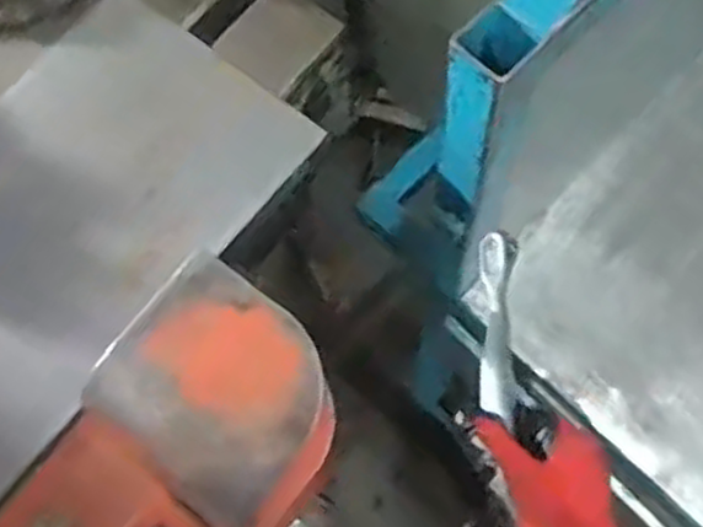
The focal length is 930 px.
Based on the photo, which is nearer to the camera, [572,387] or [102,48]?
[102,48]

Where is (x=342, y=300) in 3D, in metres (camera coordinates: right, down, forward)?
(-0.014, 0.058, 1.505)

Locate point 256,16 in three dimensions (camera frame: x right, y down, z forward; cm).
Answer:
(-6.9, -17.9, 66.5)

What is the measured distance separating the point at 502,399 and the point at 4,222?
0.340 m

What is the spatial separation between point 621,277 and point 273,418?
1.489ft

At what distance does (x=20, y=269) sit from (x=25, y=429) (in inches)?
4.01

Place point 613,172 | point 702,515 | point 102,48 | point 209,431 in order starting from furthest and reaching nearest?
1. point 613,172
2. point 702,515
3. point 102,48
4. point 209,431

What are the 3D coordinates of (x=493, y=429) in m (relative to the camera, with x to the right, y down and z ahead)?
(0.079, 0.091, 0.518)

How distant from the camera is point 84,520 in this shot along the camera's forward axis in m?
0.559

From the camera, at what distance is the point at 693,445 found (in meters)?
0.815

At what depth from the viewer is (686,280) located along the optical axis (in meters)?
0.863

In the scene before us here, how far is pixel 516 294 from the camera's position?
863mm

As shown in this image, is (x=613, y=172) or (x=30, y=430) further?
(x=613, y=172)

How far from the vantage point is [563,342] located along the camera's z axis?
84.9 cm

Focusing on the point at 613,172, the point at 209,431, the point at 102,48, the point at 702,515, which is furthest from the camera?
the point at 613,172

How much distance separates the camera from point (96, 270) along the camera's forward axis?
60.3 centimetres

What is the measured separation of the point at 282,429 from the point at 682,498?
0.429m

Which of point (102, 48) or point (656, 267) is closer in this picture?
point (102, 48)

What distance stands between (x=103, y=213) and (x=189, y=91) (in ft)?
0.333

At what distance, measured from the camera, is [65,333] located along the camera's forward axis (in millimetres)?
591

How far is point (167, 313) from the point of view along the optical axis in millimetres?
558

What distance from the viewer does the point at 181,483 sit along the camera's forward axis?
1.767 ft

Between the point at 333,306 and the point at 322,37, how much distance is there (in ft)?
2.829
